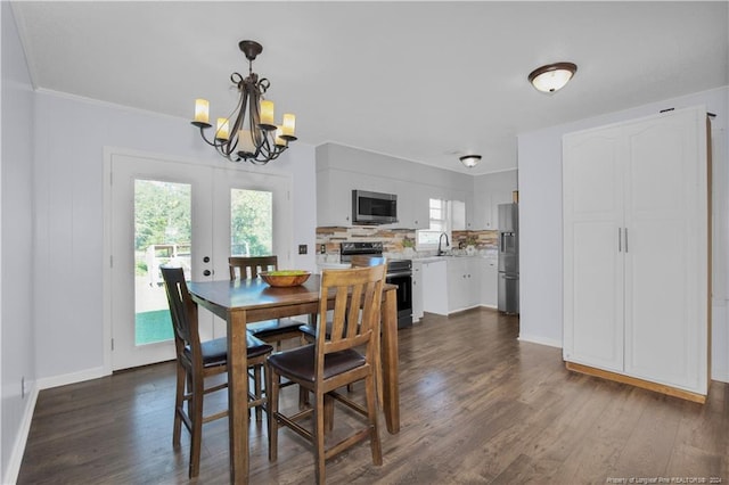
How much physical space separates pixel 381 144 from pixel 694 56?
2.95 metres

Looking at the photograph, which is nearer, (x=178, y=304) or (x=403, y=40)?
(x=178, y=304)

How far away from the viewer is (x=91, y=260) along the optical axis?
3090 mm

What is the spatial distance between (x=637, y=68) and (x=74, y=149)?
4.47 meters

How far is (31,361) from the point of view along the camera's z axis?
260cm

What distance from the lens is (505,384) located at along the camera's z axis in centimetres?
290

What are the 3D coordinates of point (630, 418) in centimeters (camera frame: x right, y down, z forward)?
(173, 115, 234)

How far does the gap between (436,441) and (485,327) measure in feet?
9.48

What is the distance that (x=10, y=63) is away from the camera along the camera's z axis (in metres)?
1.90

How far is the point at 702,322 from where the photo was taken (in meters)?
2.54

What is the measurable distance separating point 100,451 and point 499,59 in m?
3.46

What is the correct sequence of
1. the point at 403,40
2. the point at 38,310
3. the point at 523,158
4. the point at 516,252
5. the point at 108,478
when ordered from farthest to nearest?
the point at 516,252 > the point at 523,158 > the point at 38,310 > the point at 403,40 > the point at 108,478

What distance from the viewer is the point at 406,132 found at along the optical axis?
13.5ft

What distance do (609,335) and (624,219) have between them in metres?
0.96

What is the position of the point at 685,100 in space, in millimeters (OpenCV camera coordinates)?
(2804, -1240, 3146)

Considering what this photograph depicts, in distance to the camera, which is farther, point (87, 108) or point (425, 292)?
point (425, 292)

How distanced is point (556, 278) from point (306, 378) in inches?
126

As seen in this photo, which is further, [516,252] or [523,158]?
[516,252]

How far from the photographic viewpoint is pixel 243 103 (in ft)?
7.30

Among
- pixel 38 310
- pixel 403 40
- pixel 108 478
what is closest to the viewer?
pixel 108 478

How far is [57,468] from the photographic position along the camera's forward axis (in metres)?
1.87

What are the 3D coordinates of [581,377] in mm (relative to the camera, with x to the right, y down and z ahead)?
(1832, 1139, 3037)

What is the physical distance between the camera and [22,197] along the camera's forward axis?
2199 millimetres
